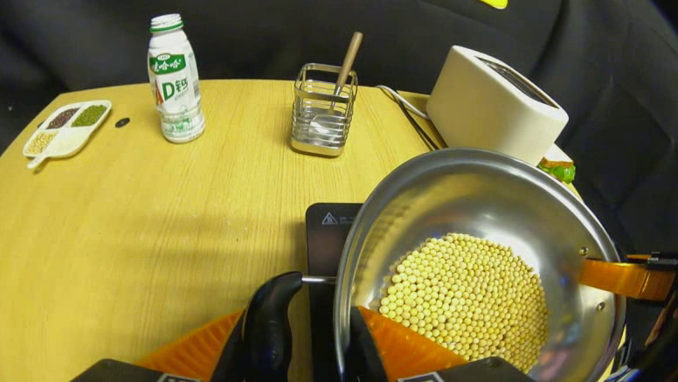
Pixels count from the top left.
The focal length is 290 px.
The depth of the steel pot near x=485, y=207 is 243 millimetres.
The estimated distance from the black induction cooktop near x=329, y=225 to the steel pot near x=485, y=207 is 150 millimetres.
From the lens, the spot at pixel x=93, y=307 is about 172 millimetres away.
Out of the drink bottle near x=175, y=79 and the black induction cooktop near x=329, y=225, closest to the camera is the black induction cooktop.
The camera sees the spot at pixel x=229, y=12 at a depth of 441 millimetres.
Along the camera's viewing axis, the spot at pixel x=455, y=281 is 212 millimetres out.
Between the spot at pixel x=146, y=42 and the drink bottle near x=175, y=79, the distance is 343 millimetres.
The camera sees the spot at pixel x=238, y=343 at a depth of 102 millimetres.
